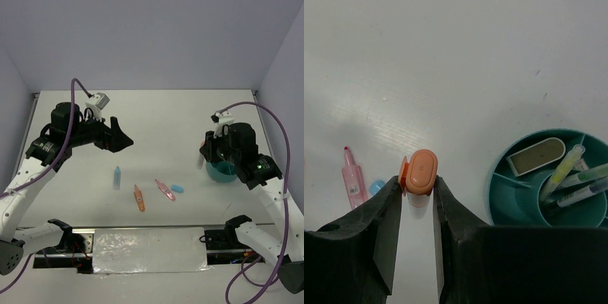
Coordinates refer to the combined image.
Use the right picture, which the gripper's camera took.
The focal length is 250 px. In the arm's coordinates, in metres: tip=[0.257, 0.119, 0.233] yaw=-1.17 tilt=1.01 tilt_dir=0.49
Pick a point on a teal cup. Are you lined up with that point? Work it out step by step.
Teal cup: at (500, 190)
Going straight down, the gripper lands at: (445, 183)
Error right in the picture ≈ 0.075 m
Error up in the picture ≈ -0.010 m
Picture right, in the arm's axes = (cos(yaw), sin(yaw)) = (cos(-1.17), sin(-1.17)) = (0.390, -0.921)
Picture up, in the arm's axes = (-sin(yaw), cos(yaw)) = (0.921, 0.390)
Move = error right × picture right + error up × picture up = 0.075 × (0.390, -0.921) + (-0.010) × (0.921, 0.390) = (0.020, -0.073) m
Target = tip + move = (0.257, 0.119) + (0.020, -0.073) = (0.277, 0.046) m
Length of the move = √(0.020² + (-0.073)²) = 0.076 m
Lined up (within 0.02 m)? 0.076 ≥ 0.02, so no
